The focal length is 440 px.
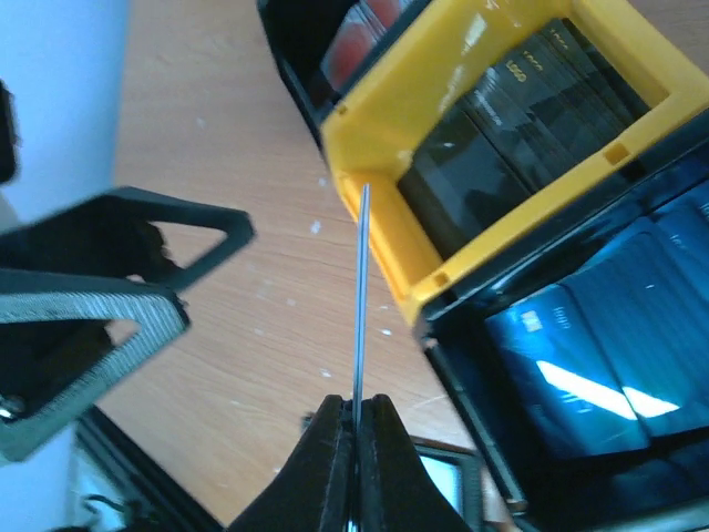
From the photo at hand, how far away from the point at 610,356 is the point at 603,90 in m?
0.136

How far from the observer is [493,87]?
0.255m

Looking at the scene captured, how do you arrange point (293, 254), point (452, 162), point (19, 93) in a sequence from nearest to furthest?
point (452, 162), point (293, 254), point (19, 93)

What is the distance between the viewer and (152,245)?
224 mm

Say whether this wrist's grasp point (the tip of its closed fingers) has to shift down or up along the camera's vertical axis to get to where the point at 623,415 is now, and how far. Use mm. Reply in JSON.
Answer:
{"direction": "down", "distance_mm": 43}

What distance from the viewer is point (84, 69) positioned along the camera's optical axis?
0.641 metres

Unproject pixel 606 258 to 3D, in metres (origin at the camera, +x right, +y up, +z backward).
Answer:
(0.130, 0.003, -0.221)

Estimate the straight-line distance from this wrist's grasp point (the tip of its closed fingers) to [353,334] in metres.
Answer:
0.248

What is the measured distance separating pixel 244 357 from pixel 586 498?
316mm

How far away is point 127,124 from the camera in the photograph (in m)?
0.597

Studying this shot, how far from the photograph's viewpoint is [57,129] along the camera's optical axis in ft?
2.064

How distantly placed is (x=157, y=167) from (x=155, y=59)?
0.141 m

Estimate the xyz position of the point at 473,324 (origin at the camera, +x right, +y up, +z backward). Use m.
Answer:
(0.072, -0.036, -0.260)

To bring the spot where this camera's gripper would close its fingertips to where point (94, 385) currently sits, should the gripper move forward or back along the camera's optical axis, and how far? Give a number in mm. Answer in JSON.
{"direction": "forward", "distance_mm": 45}

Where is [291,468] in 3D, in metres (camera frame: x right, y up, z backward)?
(-0.009, -0.029, -0.060)

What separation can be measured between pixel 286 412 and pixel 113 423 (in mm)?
377

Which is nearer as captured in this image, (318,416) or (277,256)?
(318,416)

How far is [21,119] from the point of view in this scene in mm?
596

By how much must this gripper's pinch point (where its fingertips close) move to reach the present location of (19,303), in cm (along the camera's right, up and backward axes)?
(-10.1, 2.1, -3.1)

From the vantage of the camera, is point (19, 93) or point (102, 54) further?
point (102, 54)

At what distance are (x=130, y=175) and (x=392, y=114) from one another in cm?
47.0

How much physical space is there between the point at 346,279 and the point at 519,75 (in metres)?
0.187

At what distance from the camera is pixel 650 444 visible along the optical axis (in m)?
0.207

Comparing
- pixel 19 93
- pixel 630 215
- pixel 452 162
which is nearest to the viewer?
pixel 630 215

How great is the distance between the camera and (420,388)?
0.999ft

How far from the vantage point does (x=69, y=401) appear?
0.140 metres

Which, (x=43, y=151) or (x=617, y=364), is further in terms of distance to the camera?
(x=43, y=151)
